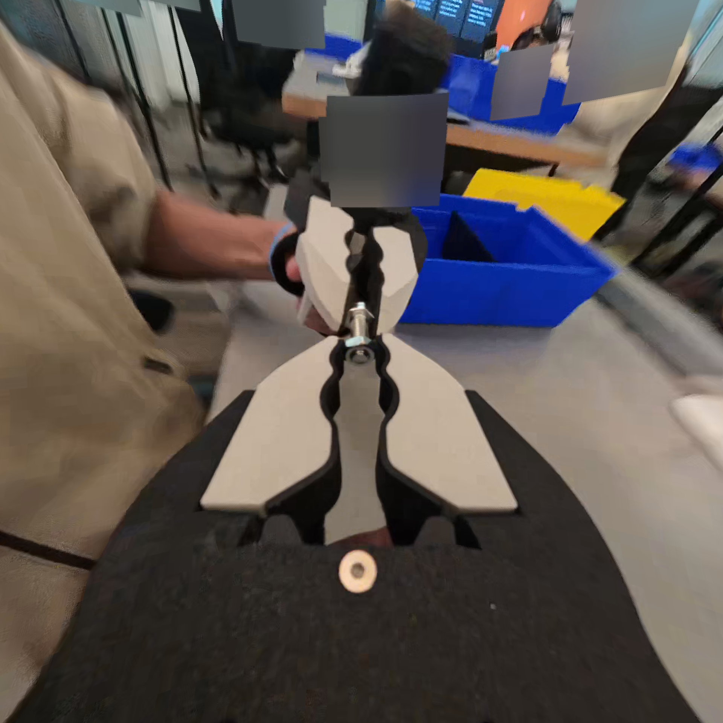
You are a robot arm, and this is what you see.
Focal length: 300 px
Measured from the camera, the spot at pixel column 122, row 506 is 0.253 m away.
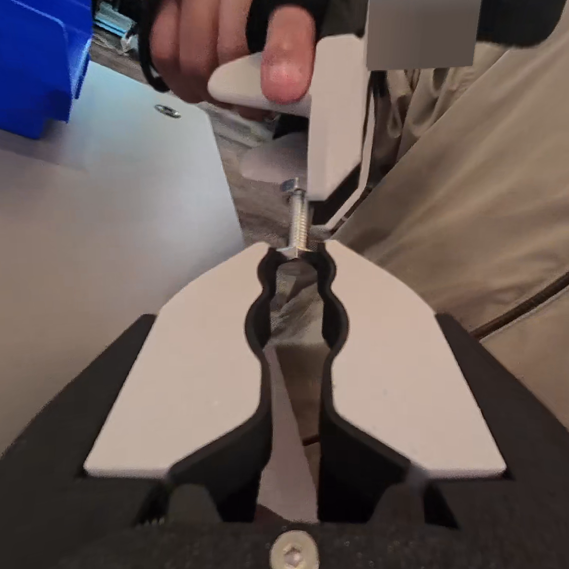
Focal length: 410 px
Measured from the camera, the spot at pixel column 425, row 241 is 0.326 m away.
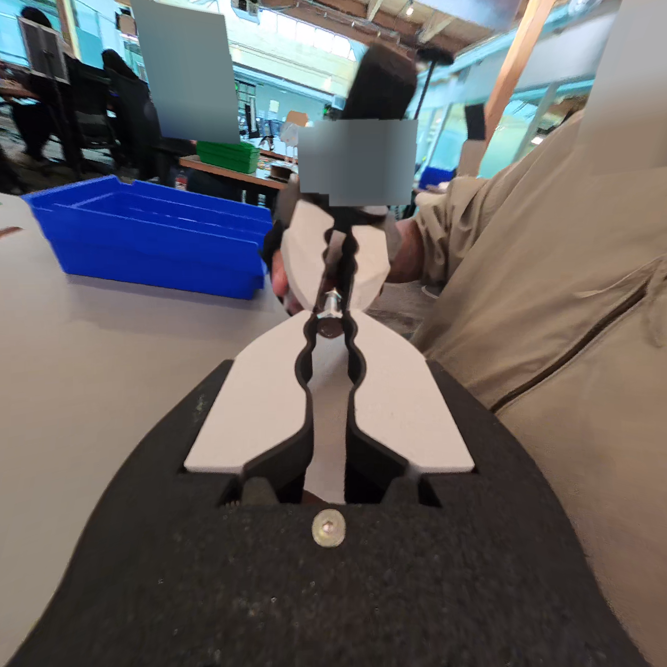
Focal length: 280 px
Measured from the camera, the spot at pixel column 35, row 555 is 0.169 m away.
